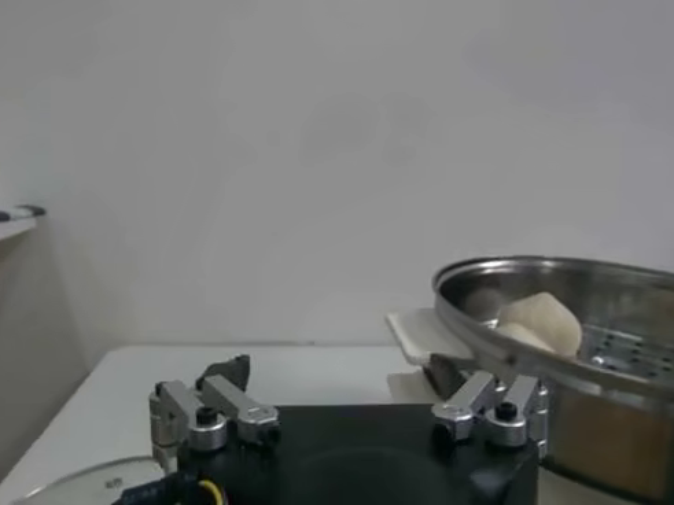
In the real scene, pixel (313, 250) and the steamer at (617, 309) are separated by 0.414 metres, point to point.
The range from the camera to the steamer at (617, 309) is 0.480 metres.
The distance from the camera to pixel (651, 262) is 0.802 metres.
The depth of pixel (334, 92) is 0.662 metres.
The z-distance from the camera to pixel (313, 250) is 0.721 metres.
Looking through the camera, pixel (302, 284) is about 0.734 metres away.
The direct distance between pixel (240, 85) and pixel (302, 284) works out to 0.316 metres.
